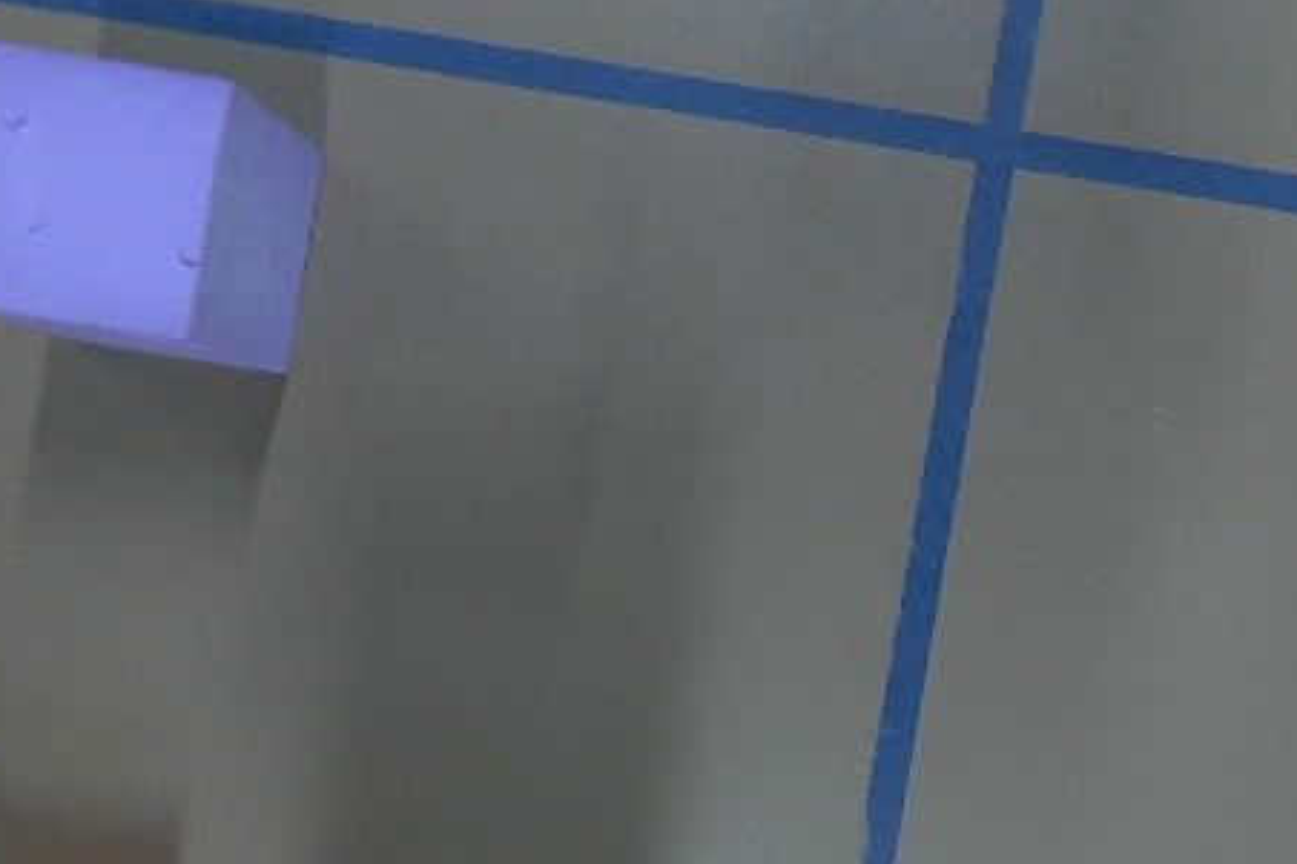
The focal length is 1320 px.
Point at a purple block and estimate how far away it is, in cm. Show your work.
Pixel: (127, 205)
Opposite edges: (105, 341), (150, 69)
Size in pixels = sqrt((150 - 105)^2 + (341 - 69)^2) = 276 px
Real size: about 6.2 cm
Depth = focal length * real size / size in pixels = 1320 * 6.2 / 276 = 29.7 cm
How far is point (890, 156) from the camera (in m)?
0.358
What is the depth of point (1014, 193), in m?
0.357
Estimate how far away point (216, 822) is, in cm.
35.5
